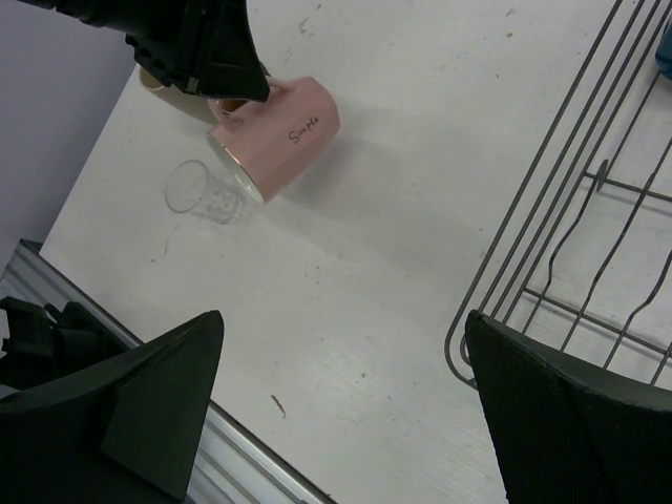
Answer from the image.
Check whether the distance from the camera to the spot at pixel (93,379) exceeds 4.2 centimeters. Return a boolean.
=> true
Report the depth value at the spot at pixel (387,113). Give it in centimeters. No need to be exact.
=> about 46 centimeters
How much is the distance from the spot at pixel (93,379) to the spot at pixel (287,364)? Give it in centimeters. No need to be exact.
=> about 36 centimeters
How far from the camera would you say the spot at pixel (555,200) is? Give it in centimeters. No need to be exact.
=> about 36 centimeters
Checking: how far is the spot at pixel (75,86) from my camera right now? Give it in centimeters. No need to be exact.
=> about 66 centimeters
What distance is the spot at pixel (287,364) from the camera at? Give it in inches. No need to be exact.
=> about 17 inches
